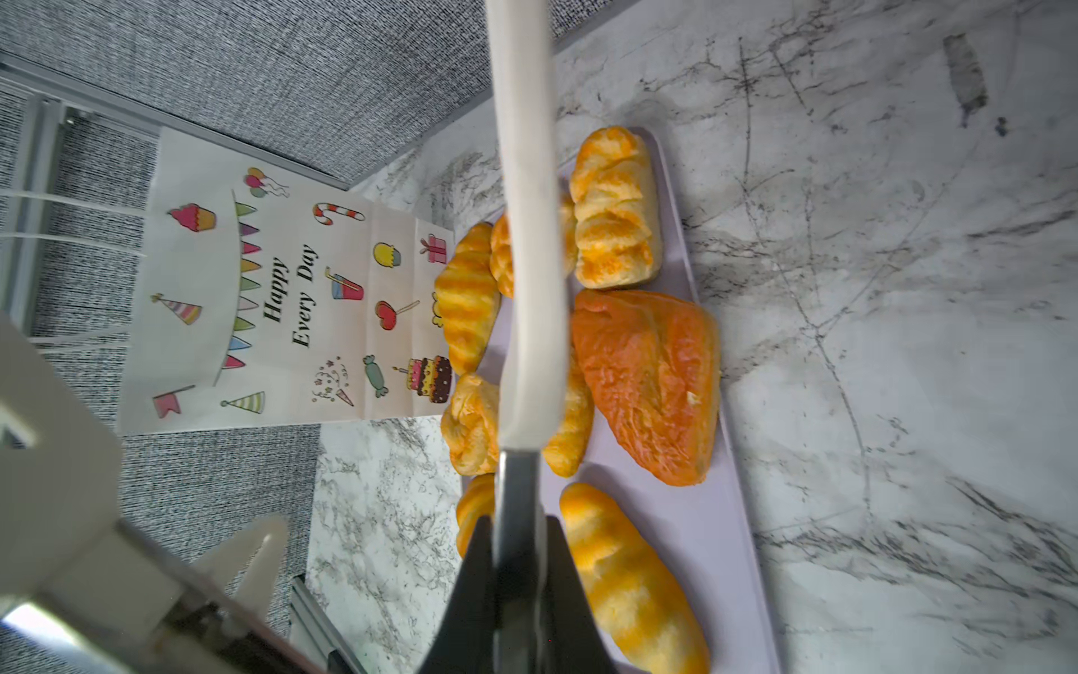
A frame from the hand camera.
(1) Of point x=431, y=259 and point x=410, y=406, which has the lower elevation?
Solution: Point x=431, y=259
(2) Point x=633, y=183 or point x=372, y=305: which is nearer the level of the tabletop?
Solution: Point x=633, y=183
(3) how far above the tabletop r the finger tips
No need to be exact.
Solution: 198 millimeters
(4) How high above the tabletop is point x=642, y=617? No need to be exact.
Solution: 34 millimeters
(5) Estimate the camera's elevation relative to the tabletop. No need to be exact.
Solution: 270 millimeters
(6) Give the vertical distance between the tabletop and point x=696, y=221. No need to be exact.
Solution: 0 millimeters
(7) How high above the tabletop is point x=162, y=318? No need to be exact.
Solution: 256 millimeters
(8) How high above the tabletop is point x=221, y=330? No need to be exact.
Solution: 222 millimeters
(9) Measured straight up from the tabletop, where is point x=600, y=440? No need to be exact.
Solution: 0 millimeters
